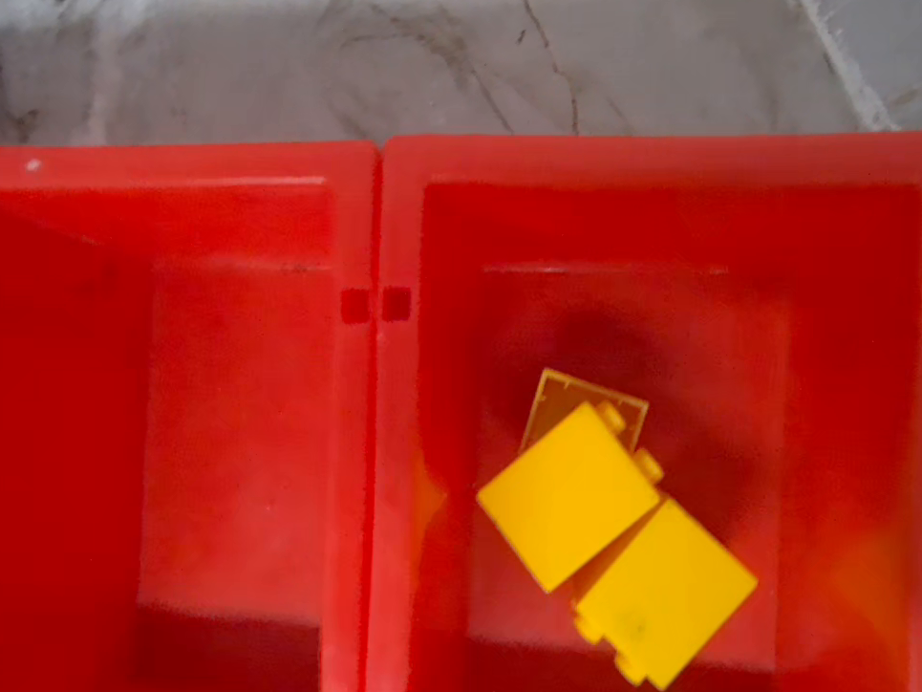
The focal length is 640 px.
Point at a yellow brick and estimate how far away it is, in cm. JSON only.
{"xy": [565, 500], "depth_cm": 17.1}
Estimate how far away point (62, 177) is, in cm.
15.2
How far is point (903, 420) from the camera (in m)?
0.131
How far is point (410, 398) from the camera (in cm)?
13.9
